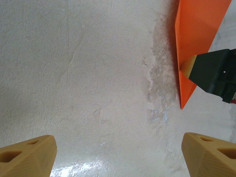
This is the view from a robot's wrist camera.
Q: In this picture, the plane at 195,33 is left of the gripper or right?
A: right
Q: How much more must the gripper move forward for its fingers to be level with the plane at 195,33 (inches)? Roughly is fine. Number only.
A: 7
